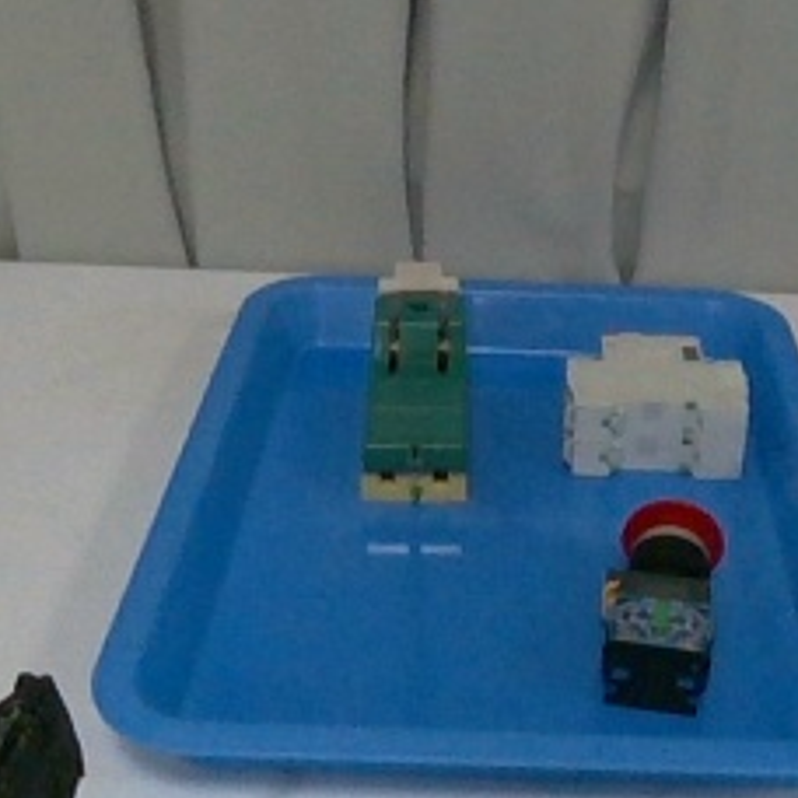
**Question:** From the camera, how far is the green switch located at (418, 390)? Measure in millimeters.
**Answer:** Depth: 596 millimeters.

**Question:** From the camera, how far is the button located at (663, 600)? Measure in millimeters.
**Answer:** Depth: 477 millimeters.

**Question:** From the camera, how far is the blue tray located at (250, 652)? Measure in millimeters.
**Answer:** Depth: 500 millimeters.

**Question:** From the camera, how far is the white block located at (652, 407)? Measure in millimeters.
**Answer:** Depth: 587 millimeters.

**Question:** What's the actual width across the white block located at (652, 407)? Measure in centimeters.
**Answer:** roughly 7.6 centimeters

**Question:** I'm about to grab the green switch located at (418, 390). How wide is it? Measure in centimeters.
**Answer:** The green switch located at (418, 390): about 4.2 centimeters.

